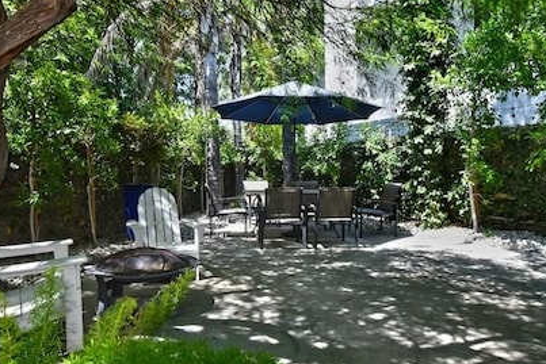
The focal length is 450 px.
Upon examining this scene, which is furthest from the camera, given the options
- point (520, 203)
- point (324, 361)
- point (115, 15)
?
point (520, 203)

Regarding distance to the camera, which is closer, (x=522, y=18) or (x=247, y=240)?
(x=522, y=18)

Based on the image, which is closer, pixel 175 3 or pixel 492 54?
pixel 175 3

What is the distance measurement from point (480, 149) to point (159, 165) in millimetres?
5074

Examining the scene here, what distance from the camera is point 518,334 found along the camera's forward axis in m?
3.33

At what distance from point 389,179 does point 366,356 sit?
6.10 m

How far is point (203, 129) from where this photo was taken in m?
8.34

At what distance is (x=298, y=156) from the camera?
11.0 m

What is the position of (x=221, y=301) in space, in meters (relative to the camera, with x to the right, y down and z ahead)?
(-0.47, 1.08, 4.04)

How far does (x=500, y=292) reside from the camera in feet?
14.3

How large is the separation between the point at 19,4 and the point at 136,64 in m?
4.13

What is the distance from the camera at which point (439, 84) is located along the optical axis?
7.04 meters

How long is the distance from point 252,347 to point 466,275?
9.85 feet

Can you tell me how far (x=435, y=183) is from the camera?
7.91 meters

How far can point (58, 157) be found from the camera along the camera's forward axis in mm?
5299

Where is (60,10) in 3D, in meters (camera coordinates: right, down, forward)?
(-1.27, -1.03, 2.59)

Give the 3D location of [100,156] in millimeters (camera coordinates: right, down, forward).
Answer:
(-2468, -370, 6273)

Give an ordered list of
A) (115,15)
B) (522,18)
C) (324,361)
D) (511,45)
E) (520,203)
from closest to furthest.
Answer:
(324,361), (522,18), (115,15), (511,45), (520,203)

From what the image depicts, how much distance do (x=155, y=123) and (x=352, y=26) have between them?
375 centimetres

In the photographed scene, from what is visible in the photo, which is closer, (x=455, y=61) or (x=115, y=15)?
(x=115, y=15)

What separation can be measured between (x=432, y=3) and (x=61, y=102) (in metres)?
5.83

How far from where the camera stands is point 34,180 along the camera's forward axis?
5.25 m

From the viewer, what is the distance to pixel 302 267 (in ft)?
17.6
